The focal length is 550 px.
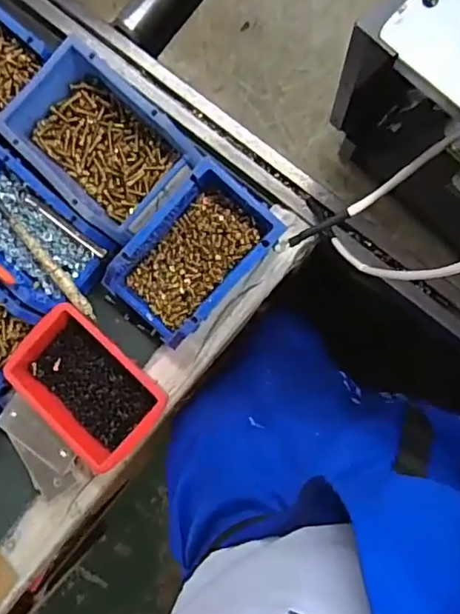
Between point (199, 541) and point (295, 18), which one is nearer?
point (199, 541)

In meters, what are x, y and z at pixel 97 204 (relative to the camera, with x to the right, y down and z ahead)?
(-0.138, -0.107, 0.563)

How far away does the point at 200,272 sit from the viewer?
0.550m

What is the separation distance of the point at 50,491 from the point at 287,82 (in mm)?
503

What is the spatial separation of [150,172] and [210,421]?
0.255 metres

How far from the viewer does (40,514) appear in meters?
0.586

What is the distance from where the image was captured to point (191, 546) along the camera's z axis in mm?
438

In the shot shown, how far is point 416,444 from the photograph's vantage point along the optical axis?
1.491 ft

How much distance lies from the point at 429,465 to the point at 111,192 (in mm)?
384

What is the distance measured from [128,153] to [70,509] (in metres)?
0.376

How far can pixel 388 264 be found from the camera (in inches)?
23.31

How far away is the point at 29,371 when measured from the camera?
56.8cm

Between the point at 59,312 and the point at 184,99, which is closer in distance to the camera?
the point at 59,312

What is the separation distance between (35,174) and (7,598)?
1.427ft

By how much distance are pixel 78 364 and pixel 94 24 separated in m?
0.394

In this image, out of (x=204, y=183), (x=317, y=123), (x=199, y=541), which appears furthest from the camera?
(x=317, y=123)

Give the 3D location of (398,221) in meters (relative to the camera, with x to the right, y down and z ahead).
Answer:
(0.175, -0.090, 0.589)

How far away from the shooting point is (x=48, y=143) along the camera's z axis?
0.562 meters

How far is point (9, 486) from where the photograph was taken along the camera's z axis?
1.936ft

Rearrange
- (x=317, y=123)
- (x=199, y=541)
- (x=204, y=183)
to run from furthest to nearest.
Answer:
(x=317, y=123) > (x=204, y=183) > (x=199, y=541)

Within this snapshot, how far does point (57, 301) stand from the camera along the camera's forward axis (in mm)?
560

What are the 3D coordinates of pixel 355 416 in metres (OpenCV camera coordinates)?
(0.104, 0.091, 0.482)
